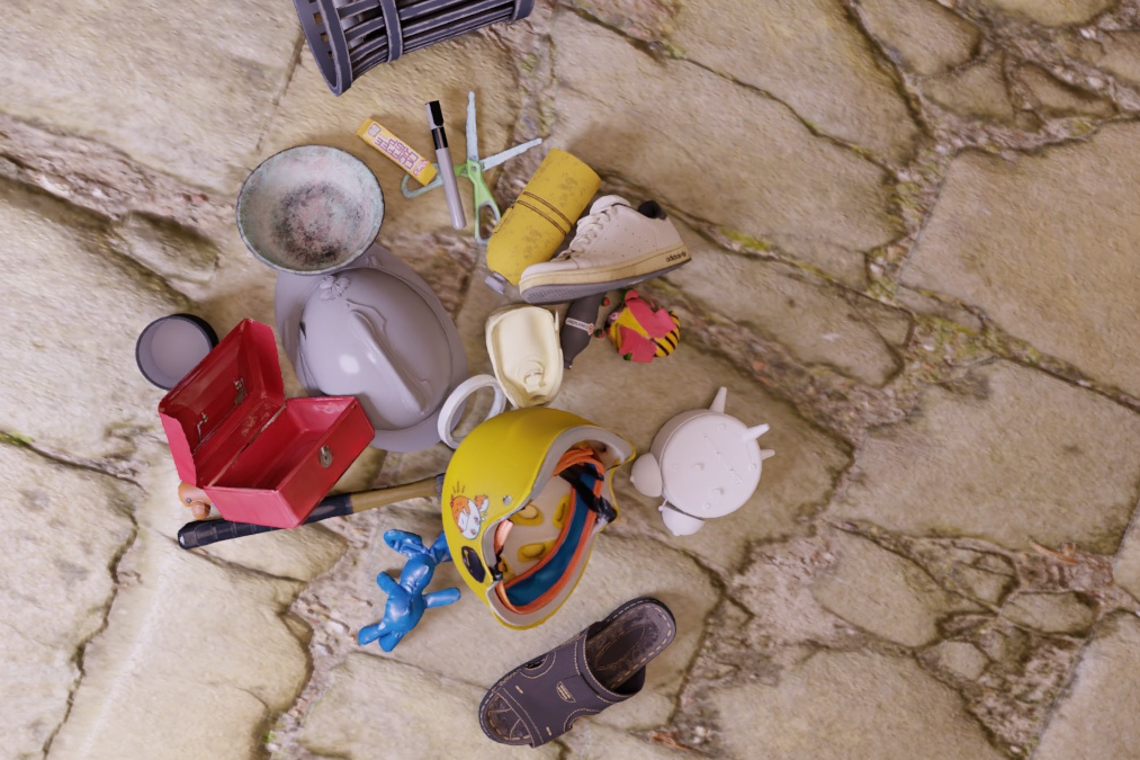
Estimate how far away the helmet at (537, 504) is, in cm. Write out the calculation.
Edge pixels: (611, 431), (501, 623)
Real size parallel to the image plane ≈ 23.4 cm
Apparent size = √((611 - 501)² + (623 - 431)²) = 221 px
Focal length ≈ 1030 px
Distance = focal length · real size / apparent size = 1030 · 23.4 / 221 = 109.1 cm
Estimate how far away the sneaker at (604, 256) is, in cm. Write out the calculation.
Edge pixels: (518, 290), (681, 236)
Real size parallel to the image plane ≈ 18.7 cm
Apparent size = √((681 - 518)² + (290 - 236)²) = 172 px
Distance = focal length · real size / apparent size = 1030 · 18.7 / 172 = 112.0 cm
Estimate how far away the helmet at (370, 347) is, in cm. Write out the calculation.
Edge pixels: (375, 243), (375, 447)
Real size parallel to the image plane ≈ 22.2 cm
Apparent size = 447 - 243 = 204 px
Distance = focal length · real size / apparent size = 1030 · 22.2 / 204 = 112.1 cm
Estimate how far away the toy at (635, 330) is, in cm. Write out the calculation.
Edge pixels: (610, 313), (673, 351)
Real size parallel to the image plane ≈ 8.6 cm
Apparent size = √((673 - 610)² + (351 - 313)²) = 74 px
Distance = focal length · real size / apparent size = 1030 · 8.6 / 74 = 119.7 cm
